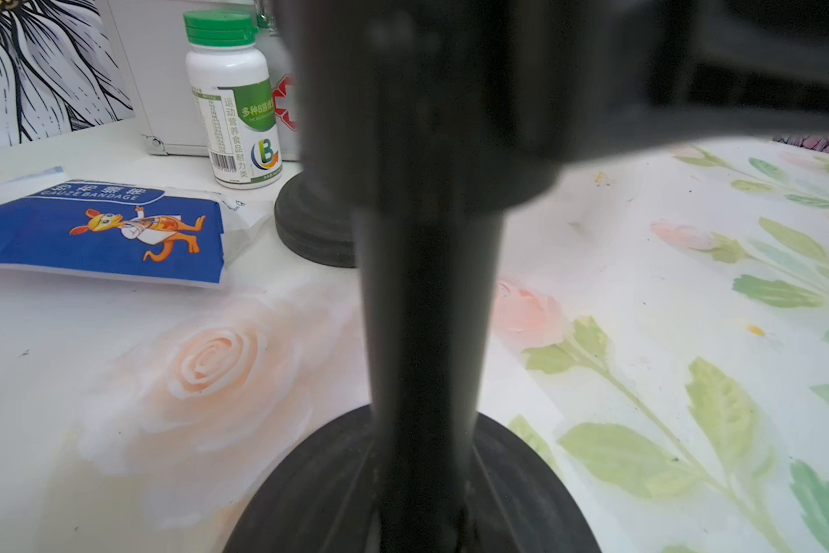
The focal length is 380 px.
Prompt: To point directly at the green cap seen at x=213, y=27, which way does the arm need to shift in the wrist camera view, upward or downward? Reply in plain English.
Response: Judging by the wrist camera, the tool tip reaches alignment with the green cap seen at x=213, y=27 by moving up.

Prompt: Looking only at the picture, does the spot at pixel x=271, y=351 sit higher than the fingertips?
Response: Yes.

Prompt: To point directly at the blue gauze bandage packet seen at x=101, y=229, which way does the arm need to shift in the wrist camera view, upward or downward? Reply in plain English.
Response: Judging by the wrist camera, the tool tip reaches alignment with the blue gauze bandage packet seen at x=101, y=229 by moving up.

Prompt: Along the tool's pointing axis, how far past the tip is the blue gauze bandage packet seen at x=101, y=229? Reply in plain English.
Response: For the fingertips to be even with the blue gauze bandage packet seen at x=101, y=229, the arm must advance 10.9 centimeters.

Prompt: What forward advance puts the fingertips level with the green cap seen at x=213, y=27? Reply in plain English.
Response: The forward distance from the fingertips along the gripper's pointing direction to the green cap seen at x=213, y=27 is 21.2 centimeters.

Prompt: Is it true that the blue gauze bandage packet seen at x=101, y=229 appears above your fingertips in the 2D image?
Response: Yes.

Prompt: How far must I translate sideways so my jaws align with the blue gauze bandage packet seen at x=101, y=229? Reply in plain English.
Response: Lining my fingers up with the blue gauze bandage packet seen at x=101, y=229 takes a sideways move of 16.0 centimeters left.

